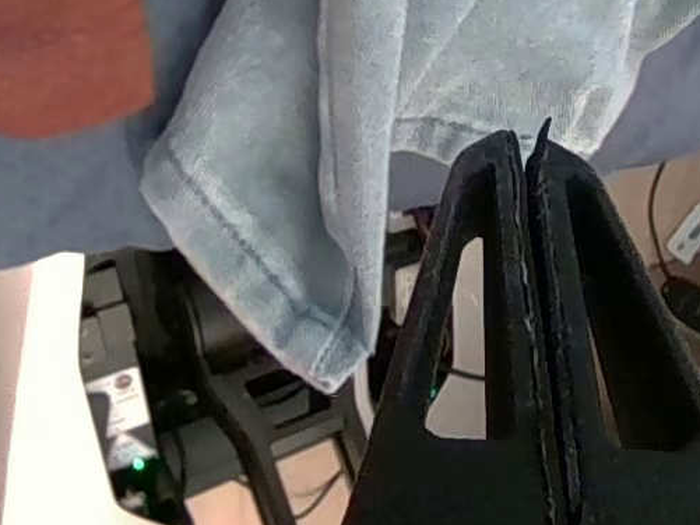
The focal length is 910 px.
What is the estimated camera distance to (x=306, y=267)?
0.940ft

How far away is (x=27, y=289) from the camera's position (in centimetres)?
69.6

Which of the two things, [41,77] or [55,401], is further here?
[55,401]

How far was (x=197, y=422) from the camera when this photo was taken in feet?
2.921

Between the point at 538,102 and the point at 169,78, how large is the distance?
0.449 ft

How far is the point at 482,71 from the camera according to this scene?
1.058 ft

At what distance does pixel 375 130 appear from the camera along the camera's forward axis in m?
0.260

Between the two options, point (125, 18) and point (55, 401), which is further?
point (55, 401)

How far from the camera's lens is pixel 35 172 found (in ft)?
0.975

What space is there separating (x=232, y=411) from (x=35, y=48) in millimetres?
653

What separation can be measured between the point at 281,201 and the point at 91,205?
71mm

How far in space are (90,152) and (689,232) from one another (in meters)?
1.227

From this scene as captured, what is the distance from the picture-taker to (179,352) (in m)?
0.861

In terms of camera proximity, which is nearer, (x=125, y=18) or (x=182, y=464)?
(x=125, y=18)

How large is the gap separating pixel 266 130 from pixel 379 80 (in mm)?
42

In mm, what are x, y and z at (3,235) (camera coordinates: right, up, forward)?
(-112, 10, 311)

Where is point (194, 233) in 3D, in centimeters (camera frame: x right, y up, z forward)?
(-4.4, 0.9, 27.4)

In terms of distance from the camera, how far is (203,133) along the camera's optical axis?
269mm

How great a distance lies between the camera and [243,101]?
0.272 m

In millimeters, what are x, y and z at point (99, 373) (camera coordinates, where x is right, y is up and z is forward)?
(-203, -90, 784)
